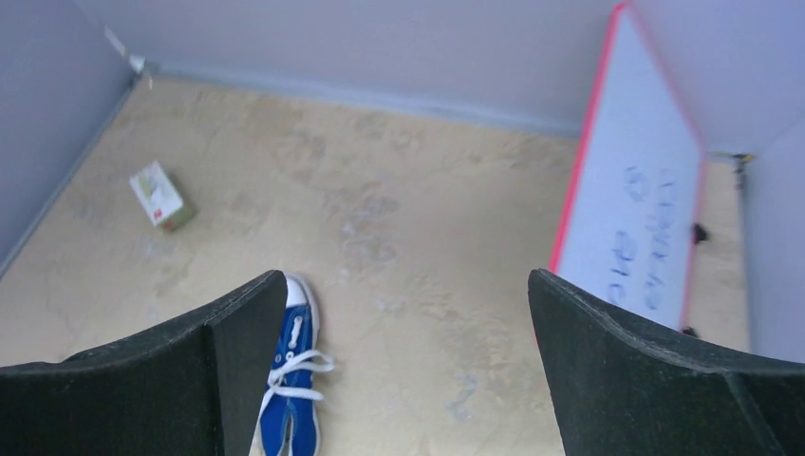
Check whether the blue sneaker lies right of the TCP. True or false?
False.
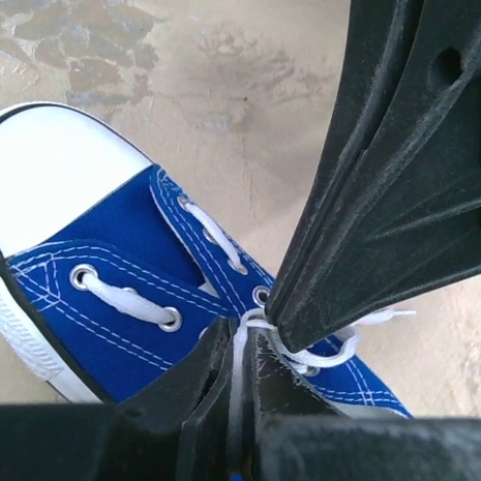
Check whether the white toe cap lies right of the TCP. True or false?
False.
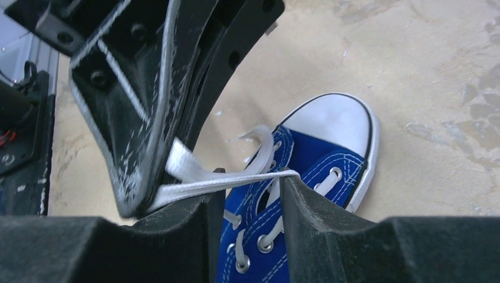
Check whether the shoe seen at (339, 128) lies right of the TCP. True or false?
True.
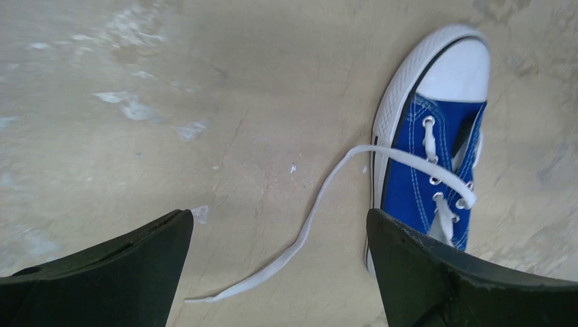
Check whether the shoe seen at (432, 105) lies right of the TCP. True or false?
True.
